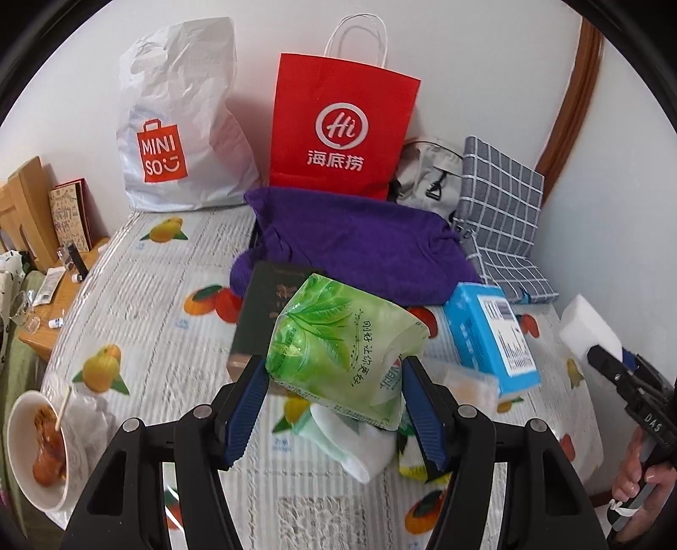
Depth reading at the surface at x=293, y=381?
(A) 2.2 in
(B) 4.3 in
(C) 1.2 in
B

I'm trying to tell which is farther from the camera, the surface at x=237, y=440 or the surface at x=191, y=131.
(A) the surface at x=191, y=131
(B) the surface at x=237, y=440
A

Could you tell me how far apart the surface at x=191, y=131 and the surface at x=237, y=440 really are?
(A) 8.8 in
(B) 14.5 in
B

